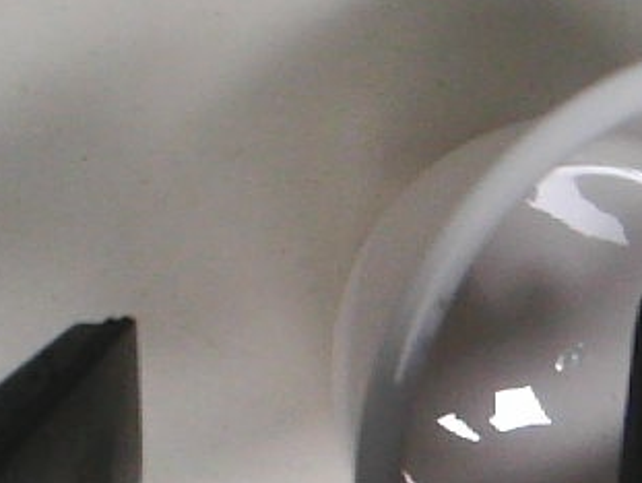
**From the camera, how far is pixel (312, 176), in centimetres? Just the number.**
17.6

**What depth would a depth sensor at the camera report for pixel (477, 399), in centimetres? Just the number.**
18.1

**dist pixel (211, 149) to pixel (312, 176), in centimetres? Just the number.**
1.8

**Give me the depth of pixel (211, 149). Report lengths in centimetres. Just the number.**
17.4

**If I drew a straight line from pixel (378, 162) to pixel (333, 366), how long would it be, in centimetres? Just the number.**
3.6

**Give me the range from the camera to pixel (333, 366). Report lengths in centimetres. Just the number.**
17.8

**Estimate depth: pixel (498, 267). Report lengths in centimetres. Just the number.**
18.0

